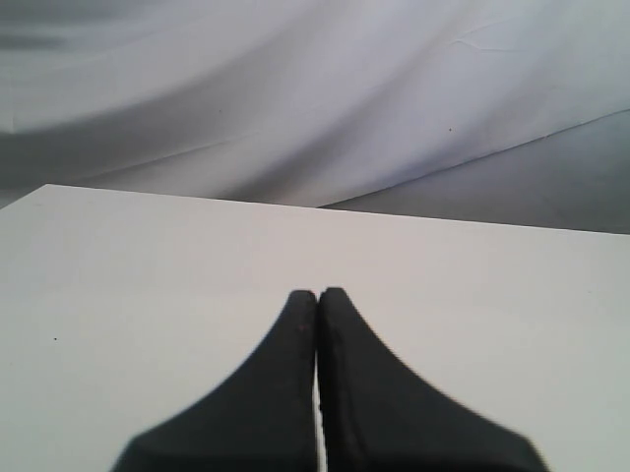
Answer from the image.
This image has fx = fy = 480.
which is nearer, point (68, 276) or point (22, 168)
=> Point (68, 276).
What's the range from the camera to point (66, 303)?
=> 47.9 centimeters.
Compare the depth of point (500, 381) and point (367, 388); which is closer to the camera?
=> Point (367, 388).
How far away from the viewer does point (202, 250) sit?
=> 58.6 centimeters.
What's the spatial distance between point (68, 276) and point (500, 381)?
=> 43.9 centimeters.
